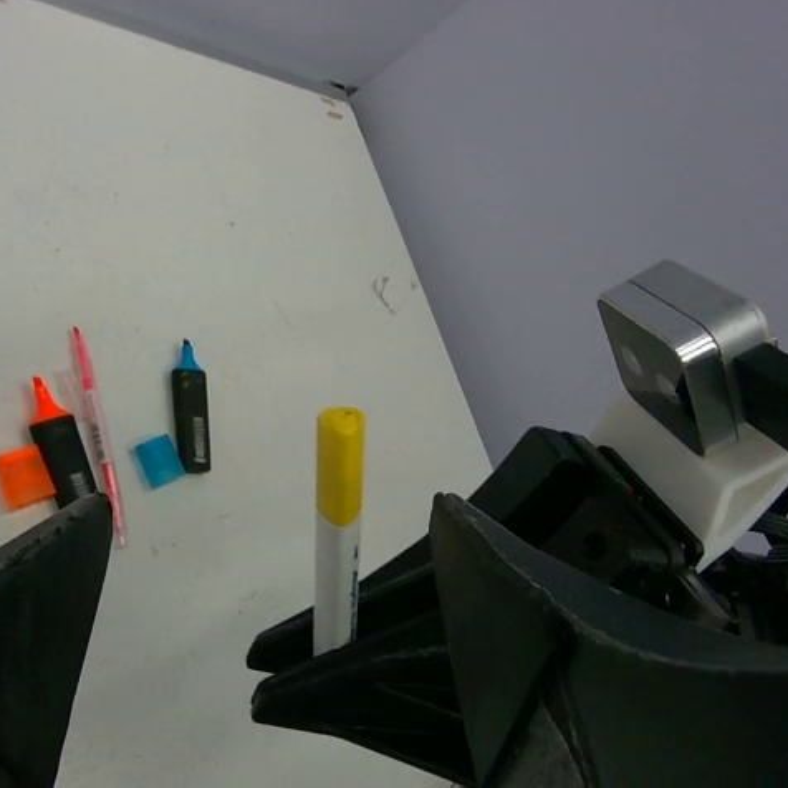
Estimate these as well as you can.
**Question:** quick check: the orange highlighter left or right of the tool tip
**Answer:** left

**Question:** How far should you strafe to line up with the thin pink pen?
**Answer:** 5.1 in to the left

**Question:** What is the depth value of the orange highlighter?
**Answer:** about 14.7 in

**Question:** What's the remaining forward stroke to the orange cap @ (24,477)?
**Answer:** about 5.0 in

**Question:** Would a 17 in advance of the TCP along its approach vector fall short of the blue pen cap @ (159,461)? (Y/N)
**Answer:** N

**Question:** Should the hand be moved left or right to match up with the blue pen cap @ (159,461)?
**Answer:** left

